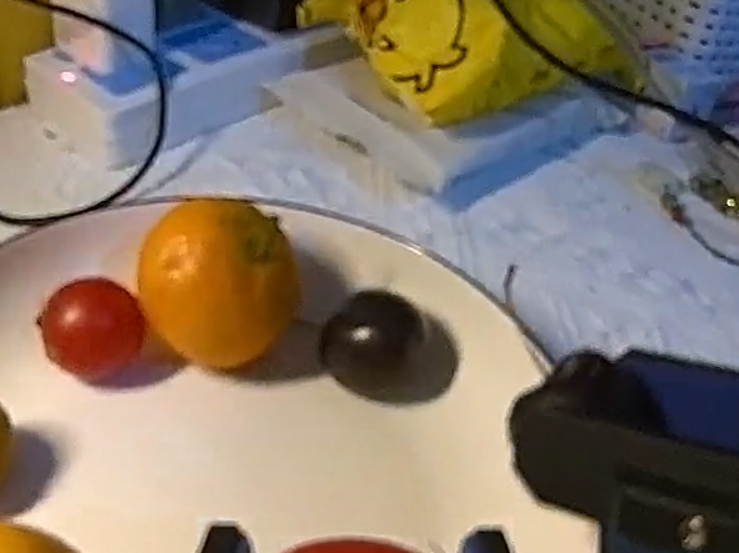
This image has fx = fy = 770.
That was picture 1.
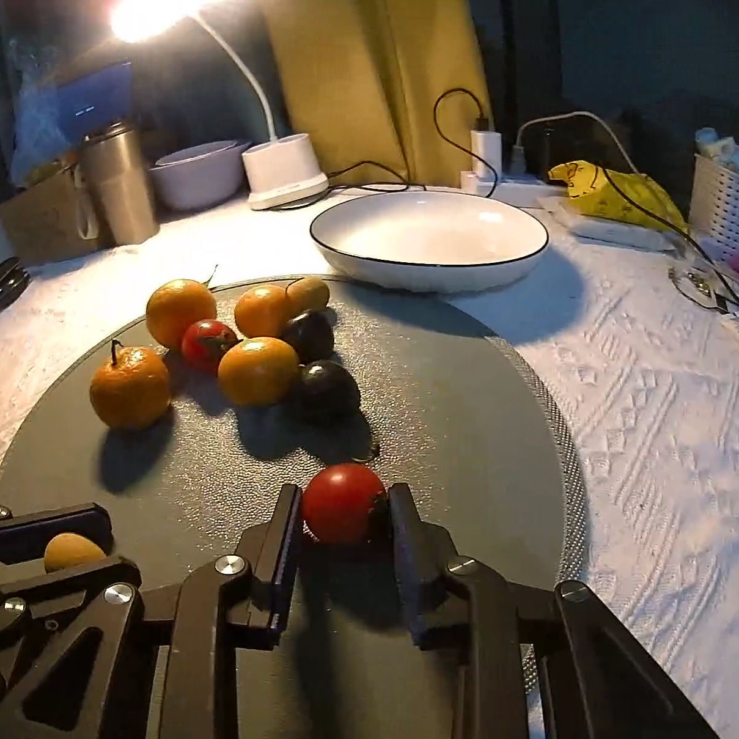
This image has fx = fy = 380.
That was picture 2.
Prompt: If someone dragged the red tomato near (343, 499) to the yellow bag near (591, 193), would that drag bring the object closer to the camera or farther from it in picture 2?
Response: farther

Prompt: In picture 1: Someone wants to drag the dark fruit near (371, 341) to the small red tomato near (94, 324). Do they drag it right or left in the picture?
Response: left

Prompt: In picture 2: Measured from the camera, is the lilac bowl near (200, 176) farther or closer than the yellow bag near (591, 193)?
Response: farther

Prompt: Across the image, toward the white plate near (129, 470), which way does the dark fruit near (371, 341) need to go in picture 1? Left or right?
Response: left

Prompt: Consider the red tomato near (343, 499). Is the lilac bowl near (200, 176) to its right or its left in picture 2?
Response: left

